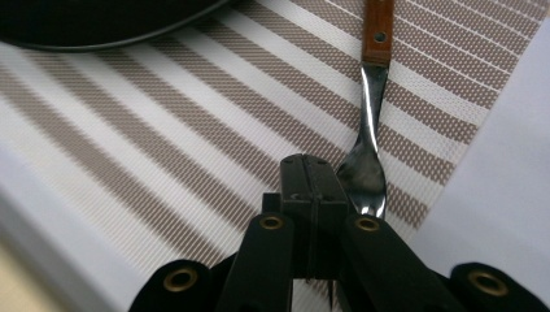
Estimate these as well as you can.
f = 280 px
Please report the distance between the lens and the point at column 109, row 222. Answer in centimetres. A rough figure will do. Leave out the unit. 13
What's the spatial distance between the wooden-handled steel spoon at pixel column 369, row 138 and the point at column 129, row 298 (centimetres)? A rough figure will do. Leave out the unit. 12
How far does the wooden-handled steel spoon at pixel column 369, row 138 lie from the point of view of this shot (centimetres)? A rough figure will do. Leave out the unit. 13
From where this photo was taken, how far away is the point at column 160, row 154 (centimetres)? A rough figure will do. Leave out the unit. 13
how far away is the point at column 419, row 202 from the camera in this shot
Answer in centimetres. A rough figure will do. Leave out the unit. 12
